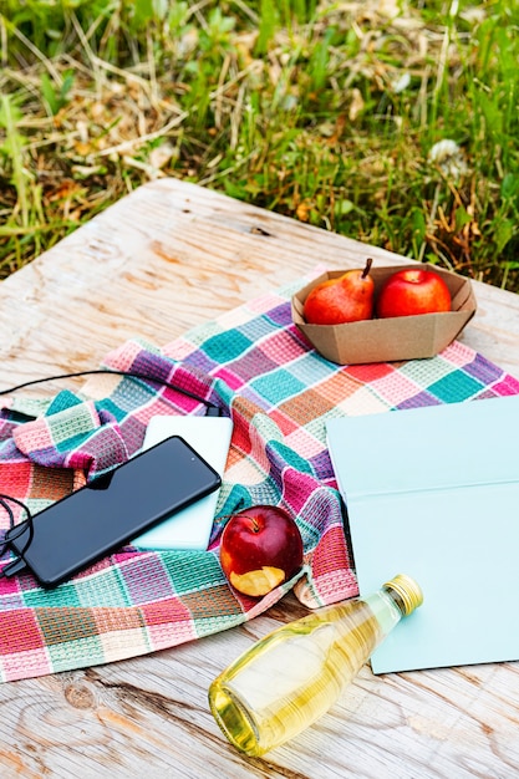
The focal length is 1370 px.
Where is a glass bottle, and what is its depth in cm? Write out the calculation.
Location: (304, 666)
Edge pixels: (222, 728), (416, 584)
Apparent span = sqrt((416 - 222)^2 + (728 - 584)^2) = 242 px
True span ≈ 15.8 cm
Distance = focal length * true span / apparent span = 1370 * 15.8 / 242 = 89.4 cm
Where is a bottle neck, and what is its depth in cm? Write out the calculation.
Location: (385, 610)
Edge pixels: (377, 590), (391, 630)
Apparent span = sqrt((391 - 377)^2 + (630 - 590)^2) = 42 px
True span ≈ 2.9 cm
Distance = focal length * true span / apparent span = 1370 * 2.9 / 42 = 94.6 cm
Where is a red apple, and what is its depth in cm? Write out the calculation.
Location: (260, 549)
Edge pixels: (244, 594), (275, 507)
Apparent span = sqrt((275 - 244)^2 + (594 - 507)^2) = 92 px
True span ≈ 6.6 cm
Distance = focal length * true span / apparent span = 1370 * 6.6 / 92 = 98.3 cm
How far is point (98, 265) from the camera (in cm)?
135.4
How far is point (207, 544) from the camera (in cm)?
102.2
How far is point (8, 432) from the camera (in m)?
1.147
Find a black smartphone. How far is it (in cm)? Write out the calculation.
Location: (111, 510)
Edge pixels: (6, 573), (203, 461)
Apparent span = sqrt((203 - 6)^2 + (573 - 461)^2) = 227 px
True span ≈ 17.2 cm
Distance = focal length * true span / apparent span = 1370 * 17.2 / 227 = 103.8 cm
